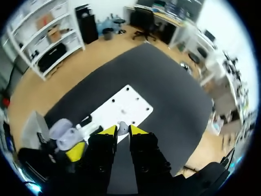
Operator: I need the actual distance from the surface at (185, 52) to the surface at (137, 64), not the on-screen one. Answer in a sentence.
Robot: The vector from the surface at (185, 52) to the surface at (137, 64) has a length of 229.0 cm.
Operator: Given 200 cm, is the surface at (73, 31) nearer the camera than that? Write 1 for yes and 0 for no.
Robot: 1
Operator: So how far away from us is the surface at (61, 67) in this picture? Answer in a sentence.
Robot: The camera is separated from the surface at (61, 67) by 140.6 cm.
Operator: How far does the camera sit from the surface at (137, 64)? Answer in a sentence.
Robot: From the lens, the surface at (137, 64) is about 44.9 cm away.
Operator: Need depth of the surface at (185, 52) from the camera. Answer in a sentence.
Robot: The estimated depth of the surface at (185, 52) from the camera is 174.7 cm.
Operator: Find the distance between the surface at (61, 67) and the surface at (164, 85). Answer in a sentence.
Robot: A straight line from the surface at (61, 67) to the surface at (164, 85) would be 196.1 cm long.
